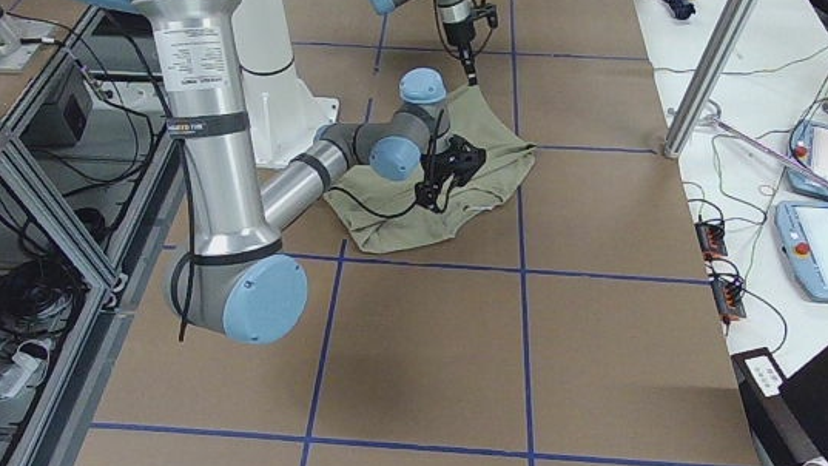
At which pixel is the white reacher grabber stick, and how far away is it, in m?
(793, 165), 1.528 m
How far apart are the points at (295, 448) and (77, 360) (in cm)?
131.4
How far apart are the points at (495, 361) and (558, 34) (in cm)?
116.4
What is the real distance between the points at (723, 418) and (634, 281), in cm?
32.4
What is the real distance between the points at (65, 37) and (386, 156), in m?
1.46
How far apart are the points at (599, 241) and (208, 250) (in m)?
0.90
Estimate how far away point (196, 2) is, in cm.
59.3
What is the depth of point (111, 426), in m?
1.03
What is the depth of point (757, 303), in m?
1.31
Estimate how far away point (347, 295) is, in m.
1.20
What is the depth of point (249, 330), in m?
0.69
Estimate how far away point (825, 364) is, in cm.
91.1
